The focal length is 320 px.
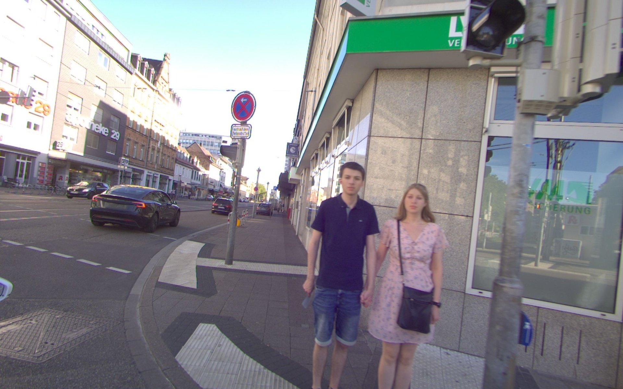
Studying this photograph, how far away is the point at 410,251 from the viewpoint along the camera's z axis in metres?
2.25

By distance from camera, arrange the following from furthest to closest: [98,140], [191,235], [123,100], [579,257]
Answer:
[123,100] → [98,140] → [191,235] → [579,257]

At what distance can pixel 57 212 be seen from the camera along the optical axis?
42.6 feet

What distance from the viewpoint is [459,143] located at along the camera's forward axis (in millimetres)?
3834

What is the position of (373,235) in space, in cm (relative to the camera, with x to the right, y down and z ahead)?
(46, 23, 239)

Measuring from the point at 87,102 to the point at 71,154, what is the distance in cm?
719

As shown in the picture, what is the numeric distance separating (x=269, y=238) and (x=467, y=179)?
1094cm

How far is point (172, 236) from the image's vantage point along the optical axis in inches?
436

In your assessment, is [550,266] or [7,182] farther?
[7,182]

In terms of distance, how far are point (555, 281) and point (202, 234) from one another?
455 inches

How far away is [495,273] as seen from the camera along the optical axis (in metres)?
3.69

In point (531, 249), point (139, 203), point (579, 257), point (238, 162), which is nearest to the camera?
point (531, 249)

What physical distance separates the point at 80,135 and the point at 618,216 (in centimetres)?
4193

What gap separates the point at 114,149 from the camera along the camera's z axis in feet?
135

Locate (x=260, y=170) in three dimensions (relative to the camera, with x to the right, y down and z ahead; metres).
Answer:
(-4.79, -2.85, 29.17)

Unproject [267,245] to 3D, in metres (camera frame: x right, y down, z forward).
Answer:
(-1.58, 1.44, 11.18)

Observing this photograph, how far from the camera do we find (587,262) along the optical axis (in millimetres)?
3635

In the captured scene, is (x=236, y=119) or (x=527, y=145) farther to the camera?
(x=236, y=119)

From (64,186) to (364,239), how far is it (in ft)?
130

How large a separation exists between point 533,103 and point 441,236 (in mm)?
979

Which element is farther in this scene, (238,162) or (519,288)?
(238,162)

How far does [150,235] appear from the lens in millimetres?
10379

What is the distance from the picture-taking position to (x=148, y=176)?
53.2 meters
